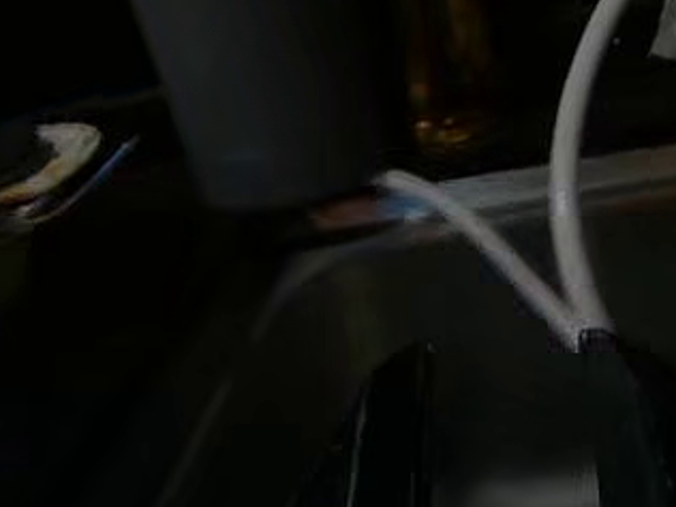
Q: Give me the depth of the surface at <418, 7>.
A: ~17.7 inches.
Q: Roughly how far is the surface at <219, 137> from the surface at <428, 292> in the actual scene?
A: ~5.2 inches.
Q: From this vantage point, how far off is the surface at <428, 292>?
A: ~17.8 inches.
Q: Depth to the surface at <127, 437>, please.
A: ~11.6 inches.
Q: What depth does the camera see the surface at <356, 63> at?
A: ~17.5 inches.
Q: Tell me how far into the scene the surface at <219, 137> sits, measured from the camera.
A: ~17.5 inches.
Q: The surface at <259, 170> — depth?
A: ~17.5 inches.
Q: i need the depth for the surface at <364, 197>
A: ~18.4 inches.
